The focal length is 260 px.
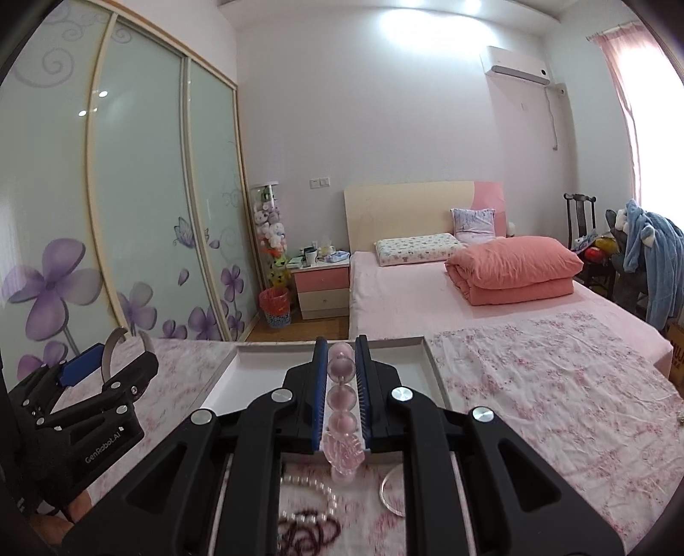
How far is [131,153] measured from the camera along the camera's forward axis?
34.56 inches

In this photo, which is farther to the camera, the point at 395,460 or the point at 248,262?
the point at 248,262

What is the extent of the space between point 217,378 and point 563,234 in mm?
3341

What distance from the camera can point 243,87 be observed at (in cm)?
194.2

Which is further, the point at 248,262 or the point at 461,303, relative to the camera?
the point at 248,262

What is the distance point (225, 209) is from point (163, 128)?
0.864 metres

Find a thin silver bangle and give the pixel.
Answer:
(391, 488)

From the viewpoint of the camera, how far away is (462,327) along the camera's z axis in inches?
40.10

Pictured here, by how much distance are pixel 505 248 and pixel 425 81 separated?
1806mm

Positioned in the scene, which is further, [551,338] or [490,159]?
[490,159]

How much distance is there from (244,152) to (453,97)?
80.42 inches

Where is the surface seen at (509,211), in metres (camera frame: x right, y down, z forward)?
(1.669, -0.658, 2.182)

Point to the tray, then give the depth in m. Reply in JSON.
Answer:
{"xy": [429, 365], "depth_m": 0.356}

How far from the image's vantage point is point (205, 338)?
4.944 ft

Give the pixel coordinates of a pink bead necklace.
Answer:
[341,406]

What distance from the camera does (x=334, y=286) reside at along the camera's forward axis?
2.115 metres

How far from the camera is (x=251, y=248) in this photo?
2.323 m

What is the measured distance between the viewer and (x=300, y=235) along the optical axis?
2382 millimetres

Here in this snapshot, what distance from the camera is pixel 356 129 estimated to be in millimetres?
2064

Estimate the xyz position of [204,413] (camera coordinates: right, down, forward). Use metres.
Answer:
(-0.043, 0.042, 0.066)
